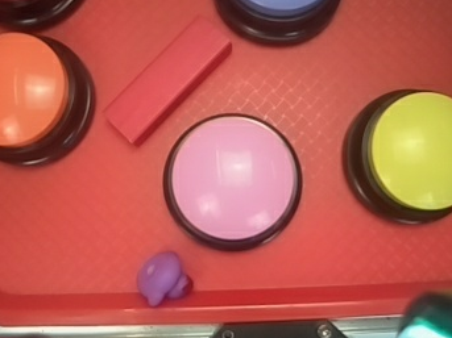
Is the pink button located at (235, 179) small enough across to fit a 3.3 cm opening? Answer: No.
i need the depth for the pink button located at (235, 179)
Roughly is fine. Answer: About 25 cm.
